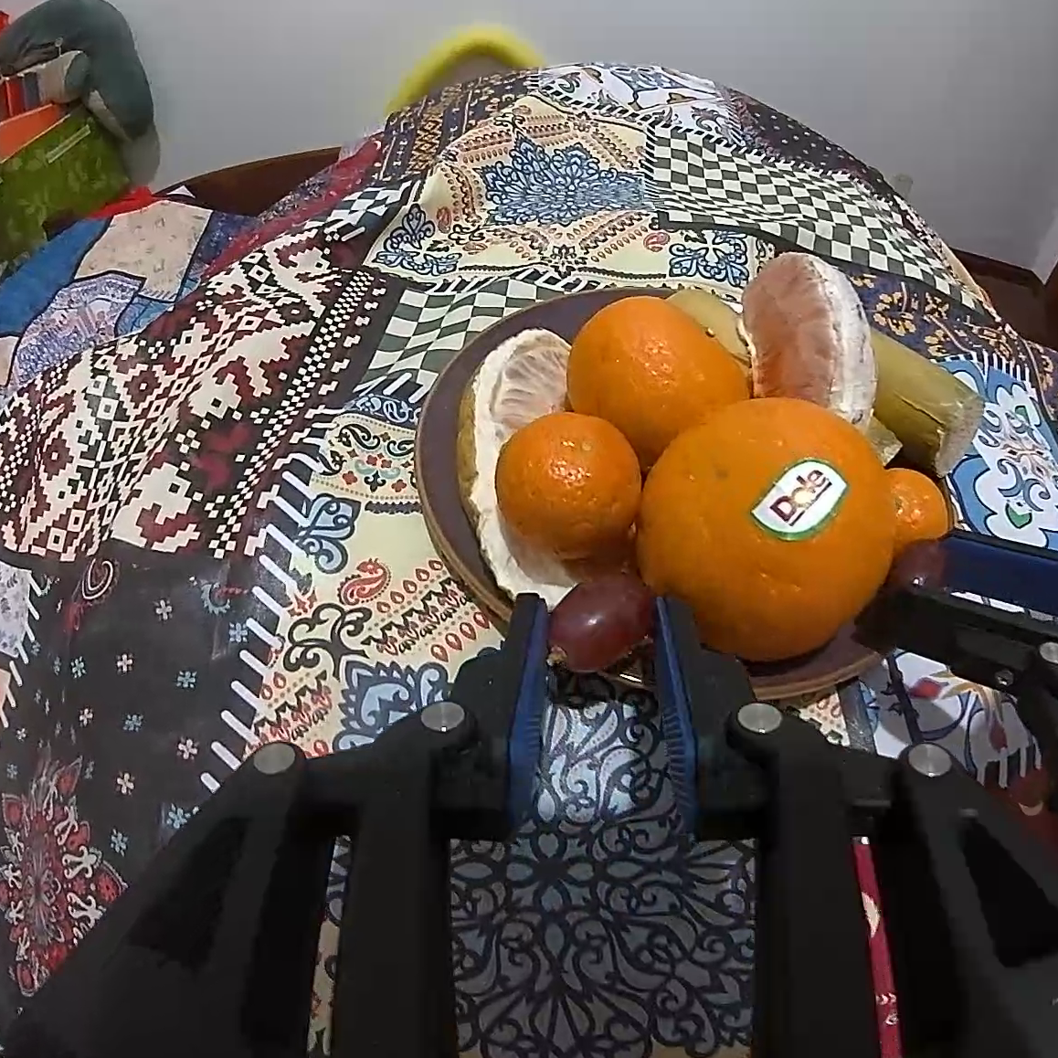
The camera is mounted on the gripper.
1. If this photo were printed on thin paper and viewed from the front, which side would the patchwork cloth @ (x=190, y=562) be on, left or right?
left
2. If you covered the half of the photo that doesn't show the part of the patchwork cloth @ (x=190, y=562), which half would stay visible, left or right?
left
